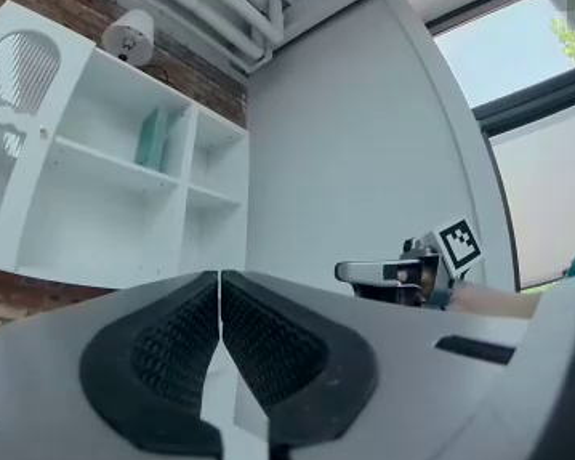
### Is the surface at (109, 314) located more distant from the camera compared to the book near (157, 137)?
No

### What's the distance from my viewpoint to the surface at (133, 143)? Tell me briefly.
74.7 cm, roughly.

### the surface at (201, 334) or the surface at (309, 88) nearer to camera
Answer in a sentence.
It looks like the surface at (201, 334) is nearer.

### The surface at (311, 127) — depth? Tell me briefly.
About 117.9 cm.

### How much is the distance from the surface at (201, 334) to the surface at (156, 15)? Answer in a sentence.
That's roughly 148.2 cm.

### The book near (157, 137) and the surface at (133, 143): distance? Tell me briefly.
About 21.7 cm apart.

### In three-dimensional space, how far apart are the surface at (309, 88) and the surface at (109, 314)? Tell me briefly.
roughly 139.8 cm

